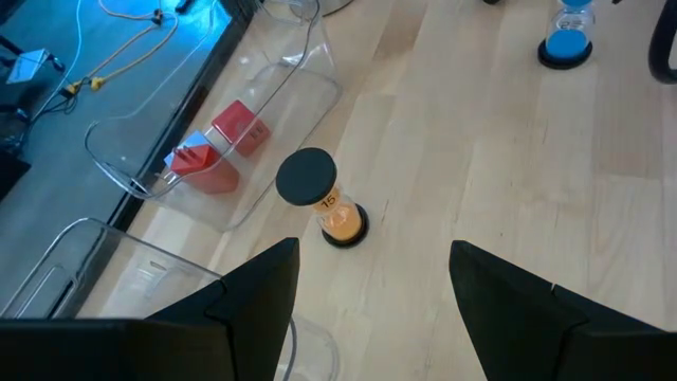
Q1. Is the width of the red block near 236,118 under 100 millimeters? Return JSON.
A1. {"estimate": true}

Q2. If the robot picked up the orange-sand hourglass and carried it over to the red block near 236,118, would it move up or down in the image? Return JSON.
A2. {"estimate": "up"}

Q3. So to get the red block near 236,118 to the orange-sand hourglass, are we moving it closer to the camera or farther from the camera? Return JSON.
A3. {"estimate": "closer"}

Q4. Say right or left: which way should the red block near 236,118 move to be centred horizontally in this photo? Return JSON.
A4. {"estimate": "right"}

